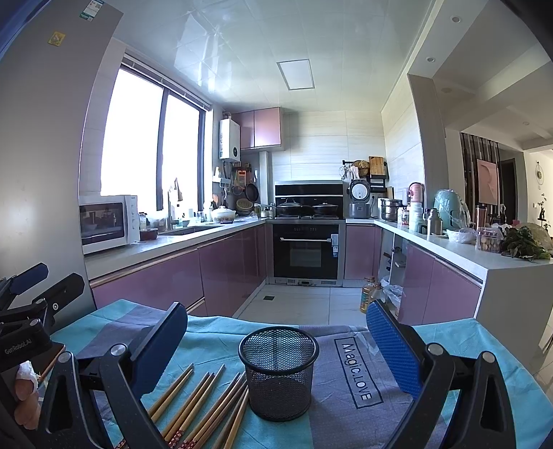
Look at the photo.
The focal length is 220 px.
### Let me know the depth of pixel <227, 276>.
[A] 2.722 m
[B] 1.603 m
B

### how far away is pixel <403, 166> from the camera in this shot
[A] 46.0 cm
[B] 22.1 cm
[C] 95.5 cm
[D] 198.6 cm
D

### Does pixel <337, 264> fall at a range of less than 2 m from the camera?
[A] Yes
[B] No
B

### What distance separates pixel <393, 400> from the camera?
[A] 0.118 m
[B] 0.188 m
B

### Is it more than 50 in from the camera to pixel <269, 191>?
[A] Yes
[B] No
A

